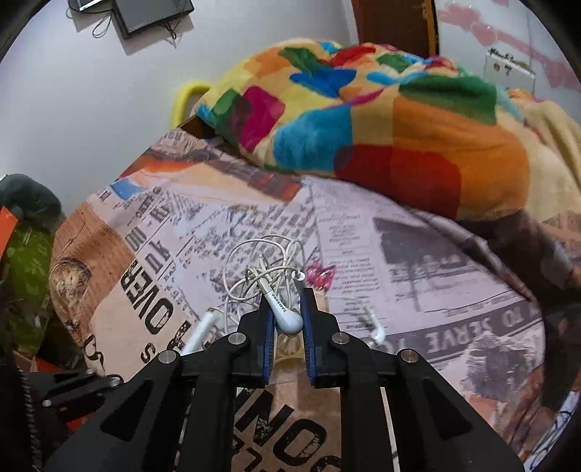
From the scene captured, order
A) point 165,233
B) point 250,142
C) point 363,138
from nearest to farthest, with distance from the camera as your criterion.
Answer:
point 363,138 → point 165,233 → point 250,142

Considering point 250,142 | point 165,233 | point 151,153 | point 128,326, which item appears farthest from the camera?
point 151,153

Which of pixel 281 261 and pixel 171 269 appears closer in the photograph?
pixel 281 261

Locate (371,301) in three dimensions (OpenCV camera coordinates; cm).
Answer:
(6.7, 4.6, 15.8)

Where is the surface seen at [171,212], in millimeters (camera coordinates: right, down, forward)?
(-166, -42, 298)

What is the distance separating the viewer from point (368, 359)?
6.5 cm

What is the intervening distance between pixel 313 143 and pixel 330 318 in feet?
0.90

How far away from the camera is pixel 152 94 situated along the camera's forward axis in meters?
0.82

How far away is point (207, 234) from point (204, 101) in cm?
52.8

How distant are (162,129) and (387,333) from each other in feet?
4.23

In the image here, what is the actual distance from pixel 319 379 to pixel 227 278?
0.502 feet

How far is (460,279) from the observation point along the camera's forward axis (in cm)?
14.4

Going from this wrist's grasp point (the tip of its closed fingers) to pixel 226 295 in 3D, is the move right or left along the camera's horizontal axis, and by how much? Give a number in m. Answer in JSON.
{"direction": "left", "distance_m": 0.053}

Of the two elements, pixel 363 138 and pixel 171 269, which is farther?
pixel 363 138

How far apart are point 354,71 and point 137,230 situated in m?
0.55

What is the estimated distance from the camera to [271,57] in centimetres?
46.4

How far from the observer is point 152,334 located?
7.26 inches

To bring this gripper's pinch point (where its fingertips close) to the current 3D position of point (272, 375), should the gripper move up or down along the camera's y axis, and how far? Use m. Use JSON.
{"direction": "down", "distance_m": 0.062}

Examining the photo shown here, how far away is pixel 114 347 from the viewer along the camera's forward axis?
18.2 centimetres

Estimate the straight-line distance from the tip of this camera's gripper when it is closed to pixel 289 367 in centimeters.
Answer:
5.8

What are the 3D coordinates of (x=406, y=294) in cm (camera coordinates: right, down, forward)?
(9.6, 4.2, 15.3)

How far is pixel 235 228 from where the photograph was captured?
23.8 cm

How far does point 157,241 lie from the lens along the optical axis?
26.7 cm

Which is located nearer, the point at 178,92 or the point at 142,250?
the point at 142,250

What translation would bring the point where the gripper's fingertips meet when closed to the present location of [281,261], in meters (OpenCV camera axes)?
(-0.004, -0.018, 0.068)

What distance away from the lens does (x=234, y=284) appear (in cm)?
19.6
